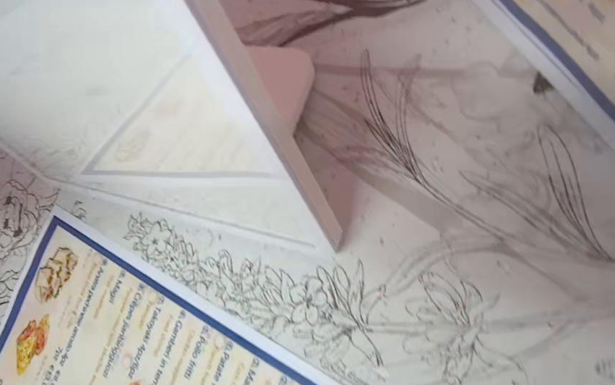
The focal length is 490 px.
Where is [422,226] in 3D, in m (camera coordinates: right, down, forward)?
(0.057, 0.014, 0.243)

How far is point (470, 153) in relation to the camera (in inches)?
9.51

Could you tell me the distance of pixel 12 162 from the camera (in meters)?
0.382

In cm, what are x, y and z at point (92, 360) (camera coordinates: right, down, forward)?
(-13.3, 9.5, 30.7)

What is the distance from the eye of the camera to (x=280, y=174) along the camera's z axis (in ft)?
0.636

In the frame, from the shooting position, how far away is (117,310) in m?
0.306

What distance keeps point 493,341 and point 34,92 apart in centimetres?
22.9

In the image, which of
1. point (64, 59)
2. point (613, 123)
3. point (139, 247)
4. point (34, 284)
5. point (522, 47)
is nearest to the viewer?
point (64, 59)

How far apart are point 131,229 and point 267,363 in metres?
0.126

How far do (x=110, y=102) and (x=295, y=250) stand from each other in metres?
0.120

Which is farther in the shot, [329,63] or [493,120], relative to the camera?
[329,63]

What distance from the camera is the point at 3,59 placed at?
19.6 cm

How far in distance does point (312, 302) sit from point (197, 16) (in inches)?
6.43

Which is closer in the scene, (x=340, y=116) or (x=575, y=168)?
(x=575, y=168)

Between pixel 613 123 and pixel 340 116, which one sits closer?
pixel 613 123

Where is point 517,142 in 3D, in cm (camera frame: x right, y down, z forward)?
(10.1, -2.3, 23.4)

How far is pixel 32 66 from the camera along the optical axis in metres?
0.194

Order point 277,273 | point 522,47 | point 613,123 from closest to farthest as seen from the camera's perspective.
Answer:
point 613,123, point 522,47, point 277,273

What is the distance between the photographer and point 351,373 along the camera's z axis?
24.2 cm

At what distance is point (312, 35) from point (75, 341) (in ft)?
0.766

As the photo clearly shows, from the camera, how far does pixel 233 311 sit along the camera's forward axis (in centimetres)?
27.5

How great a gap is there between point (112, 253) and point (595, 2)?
0.956 feet

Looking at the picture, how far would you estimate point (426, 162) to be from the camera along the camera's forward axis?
9.84 inches
